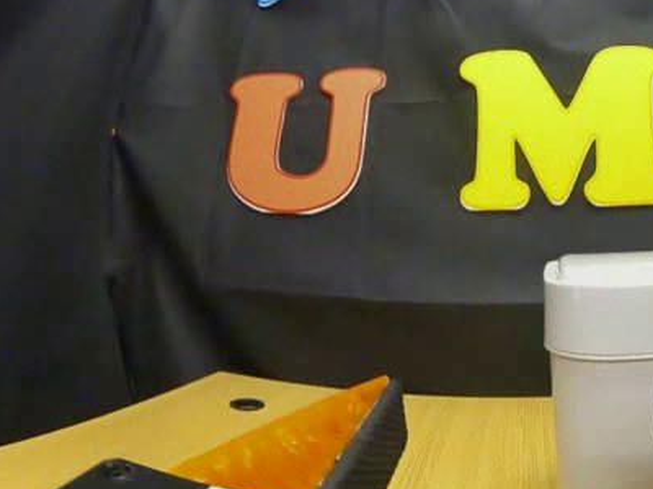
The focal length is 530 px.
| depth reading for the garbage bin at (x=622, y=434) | 220 mm |
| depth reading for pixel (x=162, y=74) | 934 mm |
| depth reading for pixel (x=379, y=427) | 133 mm |
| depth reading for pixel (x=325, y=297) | 853 mm |
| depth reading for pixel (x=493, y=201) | 754 mm |
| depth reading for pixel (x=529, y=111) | 722 mm |
